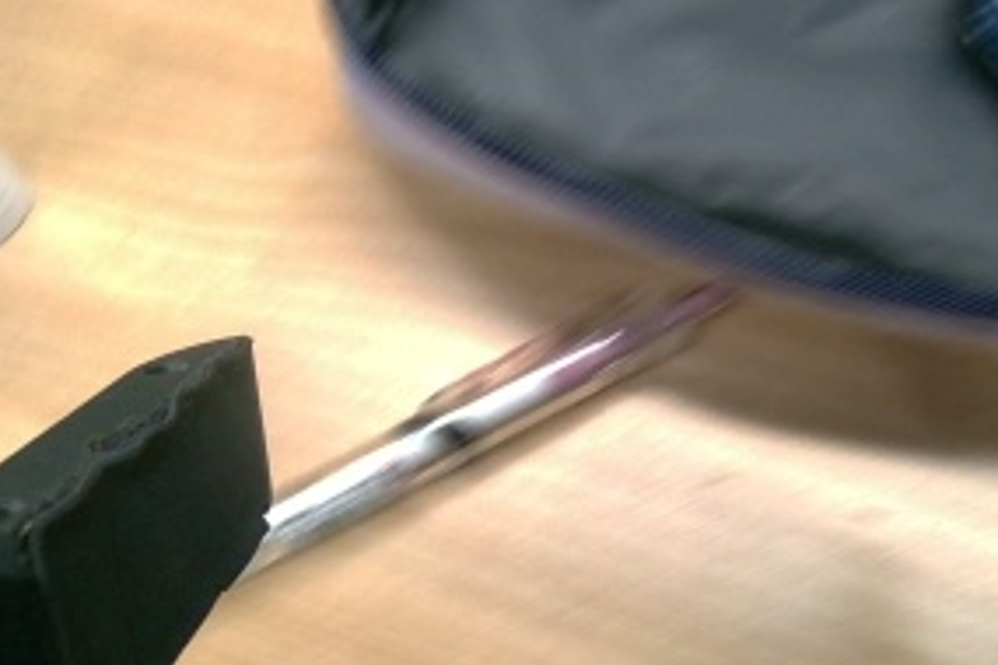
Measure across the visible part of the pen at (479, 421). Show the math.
Physical span ≈ 1.4 cm
Edges: (458, 382), (493, 447)
Apparent span = √((493 − 458)² + (447 − 382)²) = 74 px
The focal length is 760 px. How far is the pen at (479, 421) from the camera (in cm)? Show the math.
Distance from the camera = focal length × physical span ÷ apparent span = 760 × 1.4 ÷ 74 = 14.4 cm
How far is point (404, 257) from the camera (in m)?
0.164
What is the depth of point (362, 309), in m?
0.159
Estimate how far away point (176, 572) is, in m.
0.072
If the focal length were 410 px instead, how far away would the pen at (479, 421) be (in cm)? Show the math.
Distance from the camera = focal length × physical span ÷ apparent span = 410 × 1.4 ÷ 74 = 7.8 cm
